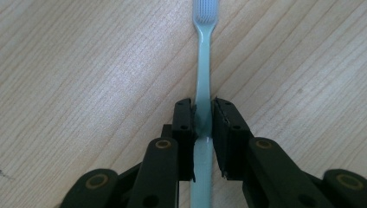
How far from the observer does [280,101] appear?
10.8 cm

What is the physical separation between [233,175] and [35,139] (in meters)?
0.117

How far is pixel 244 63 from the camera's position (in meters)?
0.103

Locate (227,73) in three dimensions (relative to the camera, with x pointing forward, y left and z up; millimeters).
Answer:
(104, -24, 17)

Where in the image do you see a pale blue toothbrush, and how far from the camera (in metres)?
(203, 56), 0.100 metres

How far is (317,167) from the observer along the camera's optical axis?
11.7cm

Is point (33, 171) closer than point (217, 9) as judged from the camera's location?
No

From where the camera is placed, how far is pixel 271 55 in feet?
0.335

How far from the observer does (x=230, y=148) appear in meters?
0.075

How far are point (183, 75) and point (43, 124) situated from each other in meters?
0.088

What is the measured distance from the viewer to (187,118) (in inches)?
3.07

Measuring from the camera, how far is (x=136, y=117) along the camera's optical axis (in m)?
0.110

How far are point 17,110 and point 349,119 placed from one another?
0.642 ft

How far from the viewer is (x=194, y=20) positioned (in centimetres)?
9.7

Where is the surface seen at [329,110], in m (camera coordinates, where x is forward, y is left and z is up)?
(0.109, -0.085, -0.004)
